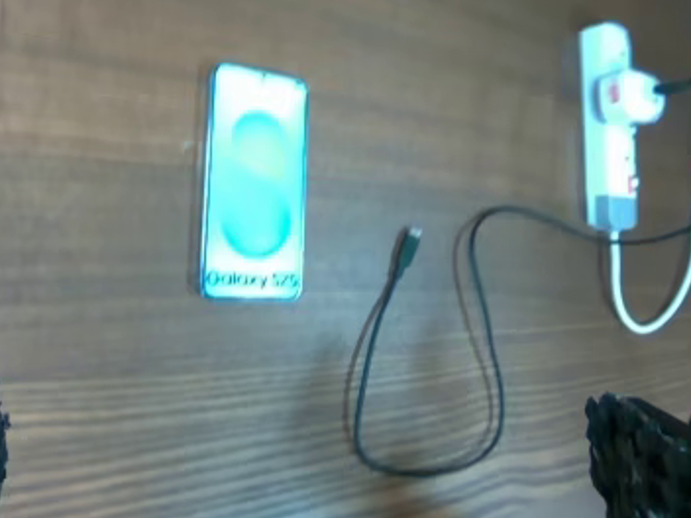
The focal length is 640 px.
What's the camera's distance to the phone? Measure in centimetres. Round it. Tell me briefly.
It's roughly 41 cm from the lens.
longest dimension the phone
Measure in centimetres. Round it. Tell me briefly.
I'd put the phone at 15 cm.
